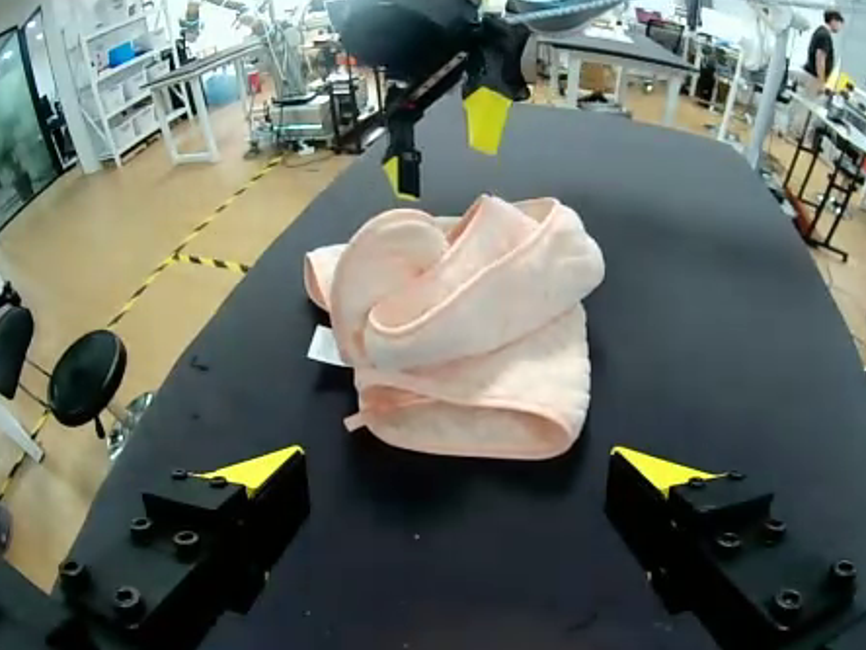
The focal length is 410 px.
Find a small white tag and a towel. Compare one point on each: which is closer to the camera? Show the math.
Small white tag: pixel (324, 350), depth ≈ 31.2 cm
Towel: pixel (459, 317), depth ≈ 23.9 cm
Comparison: 23.9 < 31.2
Answer: towel
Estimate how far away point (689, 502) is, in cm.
6.4
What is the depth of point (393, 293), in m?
0.25
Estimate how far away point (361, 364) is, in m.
0.26
